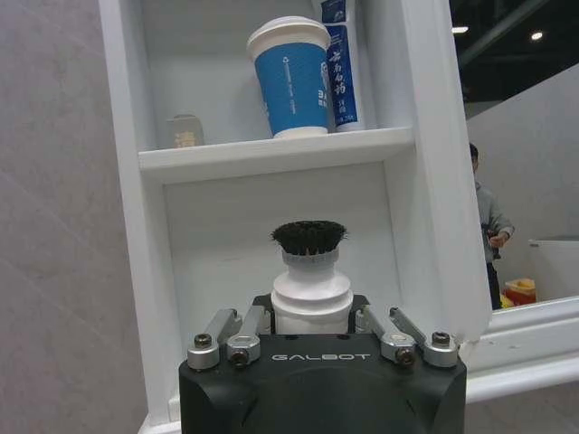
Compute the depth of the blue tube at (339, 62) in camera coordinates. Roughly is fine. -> 16 inches
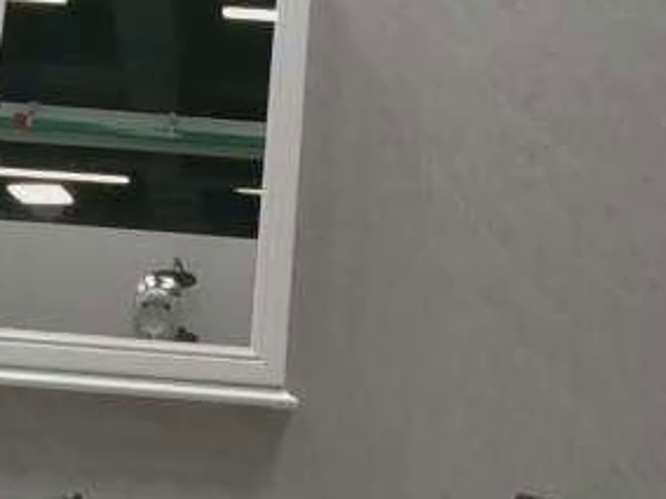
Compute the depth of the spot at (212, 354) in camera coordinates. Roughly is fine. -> 47 inches
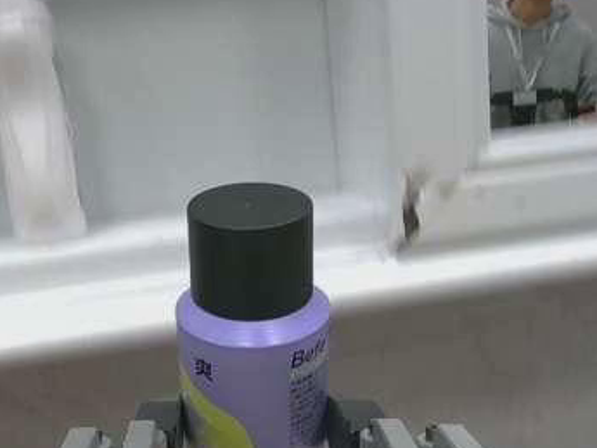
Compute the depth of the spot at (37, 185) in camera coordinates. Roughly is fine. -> 13 inches
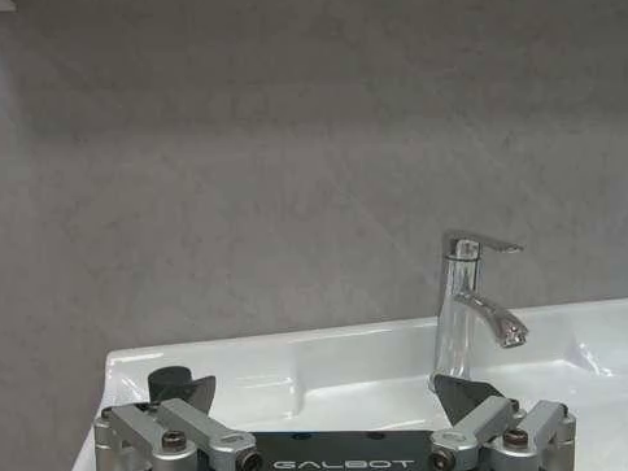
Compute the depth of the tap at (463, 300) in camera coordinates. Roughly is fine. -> 22 inches
